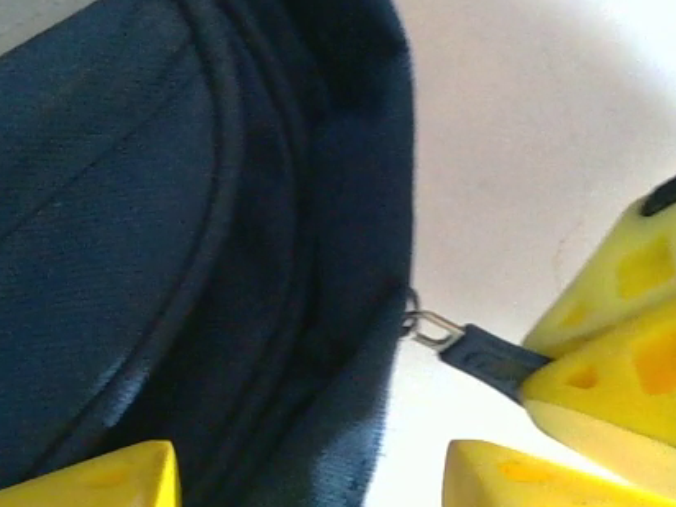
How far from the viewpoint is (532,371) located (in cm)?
12.2

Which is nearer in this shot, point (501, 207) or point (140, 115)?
point (140, 115)

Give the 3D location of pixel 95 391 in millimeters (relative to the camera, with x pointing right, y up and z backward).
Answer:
(-44, -25, -115)

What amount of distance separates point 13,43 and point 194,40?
35 mm

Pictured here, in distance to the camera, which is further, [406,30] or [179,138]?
[406,30]

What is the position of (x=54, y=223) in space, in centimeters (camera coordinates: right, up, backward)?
(-5.2, 0.5, -11.5)

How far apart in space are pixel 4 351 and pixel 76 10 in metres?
0.064

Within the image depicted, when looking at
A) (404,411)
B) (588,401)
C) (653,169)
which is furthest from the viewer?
(653,169)

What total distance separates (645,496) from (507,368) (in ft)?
0.168

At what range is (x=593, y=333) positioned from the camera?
0.116m

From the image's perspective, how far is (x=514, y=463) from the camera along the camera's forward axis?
3.30 inches

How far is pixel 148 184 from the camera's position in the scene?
0.123 m

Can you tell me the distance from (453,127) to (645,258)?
5.26 inches

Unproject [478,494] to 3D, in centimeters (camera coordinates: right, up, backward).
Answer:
(1.7, -2.9, -7.9)

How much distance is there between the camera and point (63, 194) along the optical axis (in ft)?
0.382

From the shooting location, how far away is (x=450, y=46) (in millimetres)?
246

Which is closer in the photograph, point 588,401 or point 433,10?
point 588,401

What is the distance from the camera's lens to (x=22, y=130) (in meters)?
0.110

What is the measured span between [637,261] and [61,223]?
0.343ft

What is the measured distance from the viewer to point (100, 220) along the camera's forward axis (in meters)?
0.118

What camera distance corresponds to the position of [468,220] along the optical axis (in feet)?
0.780

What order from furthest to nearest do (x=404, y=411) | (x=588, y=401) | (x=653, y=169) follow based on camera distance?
(x=653, y=169) > (x=404, y=411) > (x=588, y=401)

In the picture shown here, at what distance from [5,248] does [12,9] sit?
0.143 feet
